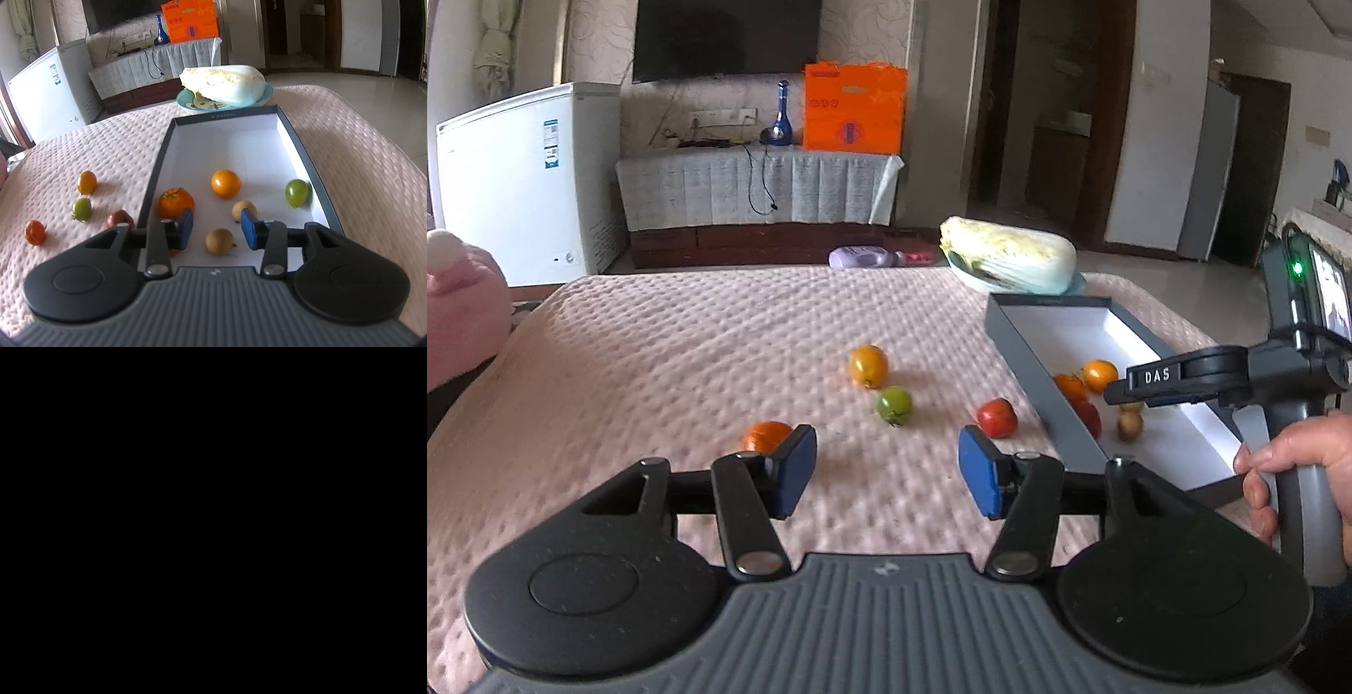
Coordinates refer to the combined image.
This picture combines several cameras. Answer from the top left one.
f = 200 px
viewer distance to the orange fruit at <225, 184>: 8.1 inches.
closest between the cabbage at <224, 85> and the brown longan at <219, 241>: The brown longan.
the stemmed mandarin at <176, 203> → the surface at <341, 245> length: 6.1 inches.
distance camera to the surface at <309, 205>: 7.6 inches.
the surface at <130, 108> behind the surface at <211, 204> (depth): 59.0 inches.
d(the cabbage at <224, 85>, the orange fruit at <225, 184>): 8.8 inches.
dist the surface at <211, 204> to the brown longan at <219, 241>: 2.5 inches.
